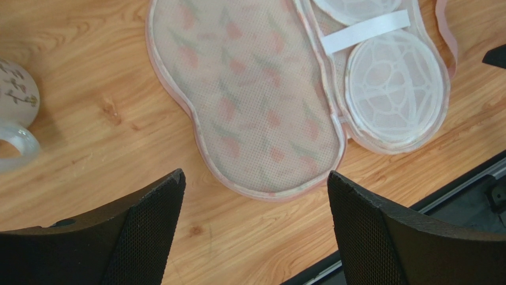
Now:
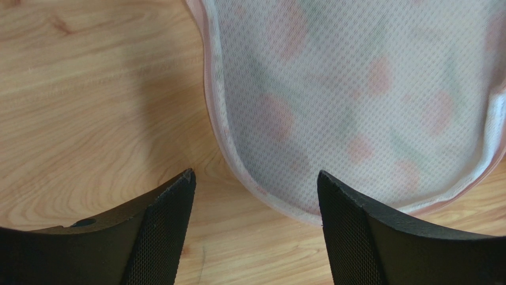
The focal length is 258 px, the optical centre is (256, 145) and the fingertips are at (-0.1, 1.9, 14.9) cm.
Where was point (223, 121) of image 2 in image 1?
[205, 152]
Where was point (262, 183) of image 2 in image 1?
[231, 181]
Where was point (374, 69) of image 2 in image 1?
[269, 116]
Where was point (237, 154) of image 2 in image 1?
[216, 168]
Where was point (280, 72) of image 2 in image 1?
[227, 126]
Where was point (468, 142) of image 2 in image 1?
[333, 139]
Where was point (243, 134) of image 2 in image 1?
[217, 158]
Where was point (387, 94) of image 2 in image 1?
[280, 125]
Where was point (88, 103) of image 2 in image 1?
[145, 157]
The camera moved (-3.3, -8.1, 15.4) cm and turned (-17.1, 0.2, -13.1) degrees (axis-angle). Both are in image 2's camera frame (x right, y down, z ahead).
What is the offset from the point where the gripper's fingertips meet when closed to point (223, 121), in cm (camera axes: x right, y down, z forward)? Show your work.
Match in image 1: (205, 152)
Lens distortion: small
With the camera's turn undone = (205, 152) rotated by (17.1, -0.2, 13.1) degrees = (211, 61)
Disparity in y = 61 - 121 = -60 px
Pixels from centre = 61 - 145 = -84 px
Depth = (focal length * move down - pixels from centre * move ahead) / disparity = (258 * (-8.1) - (-84) * 15.4) / (-60) = (-2089.8 - (-1293.6)) / (-60) = -796.2 / (-60) = 13.3 cm
Right of the camera = (x - centre x) * depth / focal length = (223 - 256) * 13.3 / 258 = -1.7 cm
Down from the camera = (y - centre y) * depth / focal length = (121 - 145) * 13.3 / 258 = -1.2 cm
Offset = (right, down, depth) - fingertips = (-1.7, -1.2, 13.3) - (-0.1, 1.9, 14.9) = (-1.6, -3.1, -1.6) cm
If I closed now, would that point be between the fingertips? no
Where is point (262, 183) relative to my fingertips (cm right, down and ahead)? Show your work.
Match in image 1: (231, 181)
Lens distortion: small
With the camera's turn undone = (231, 181) rotated by (17.1, -0.2, 13.1) degrees = (231, 97)
Disparity in y = 97 - 183 = -86 px
Pixels from centre = 97 - 145 = -48 px
Depth = (focal length * move down - pixels from centre * move ahead) / disparity = (258 * (-8.1) - (-48) * 15.4) / (-86) = (-2089.8 - (-739.2)) / (-86) = -1350.6 / (-86) = 15.7 cm
Right of the camera = (x - centre x) * depth / focal length = (262 - 256) * 15.7 / 258 = 0.4 cm
Down from the camera = (y - centre y) * depth / focal length = (183 - 145) * 15.7 / 258 = 2.3 cm
Offset = (right, down, depth) - fingertips = (0.4, 2.3, 15.7) - (-0.1, 1.9, 14.9) = (0.5, 0.4, 0.8) cm
If I closed now, would that point be between the fingertips? yes
